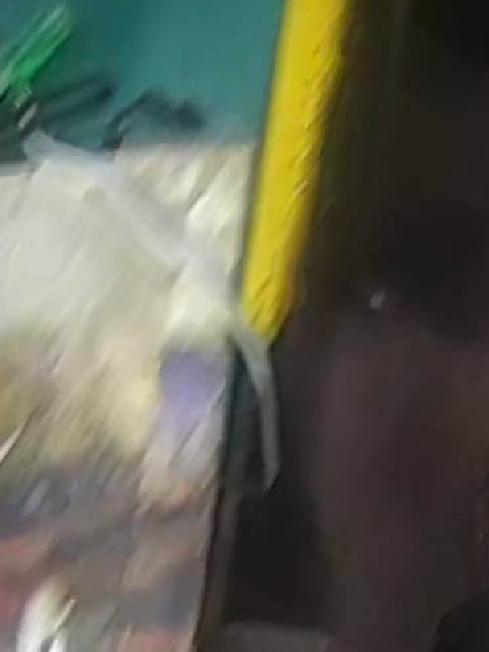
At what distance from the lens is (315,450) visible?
1.097 metres

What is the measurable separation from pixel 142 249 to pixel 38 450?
79mm

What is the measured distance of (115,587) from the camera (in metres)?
0.311

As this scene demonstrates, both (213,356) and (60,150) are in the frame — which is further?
(60,150)

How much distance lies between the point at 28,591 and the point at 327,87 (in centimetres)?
21.9

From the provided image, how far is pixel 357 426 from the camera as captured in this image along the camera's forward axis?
1115 millimetres

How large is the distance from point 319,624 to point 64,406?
78.5cm

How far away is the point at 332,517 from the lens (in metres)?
1.085

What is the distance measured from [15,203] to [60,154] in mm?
25

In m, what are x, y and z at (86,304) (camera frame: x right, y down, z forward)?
(-0.054, -0.006, 0.368)

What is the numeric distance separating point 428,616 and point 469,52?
1.852 feet

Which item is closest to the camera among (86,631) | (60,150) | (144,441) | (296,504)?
(86,631)

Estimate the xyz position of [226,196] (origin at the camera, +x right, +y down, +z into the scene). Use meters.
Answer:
(-0.006, -0.045, 0.380)

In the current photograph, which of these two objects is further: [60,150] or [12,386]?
[60,150]

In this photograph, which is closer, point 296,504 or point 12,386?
point 12,386

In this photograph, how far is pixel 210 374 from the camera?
345 mm

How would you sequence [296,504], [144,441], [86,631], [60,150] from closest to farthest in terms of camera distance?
1. [86,631]
2. [144,441]
3. [60,150]
4. [296,504]

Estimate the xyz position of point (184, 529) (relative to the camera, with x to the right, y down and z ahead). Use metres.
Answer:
(-0.019, 0.063, 0.319)

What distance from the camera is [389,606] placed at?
1.073m

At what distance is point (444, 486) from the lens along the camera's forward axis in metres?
1.121

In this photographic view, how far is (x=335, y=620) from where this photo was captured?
107.0cm

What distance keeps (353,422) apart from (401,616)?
0.704ft

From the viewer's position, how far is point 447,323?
119.8 centimetres
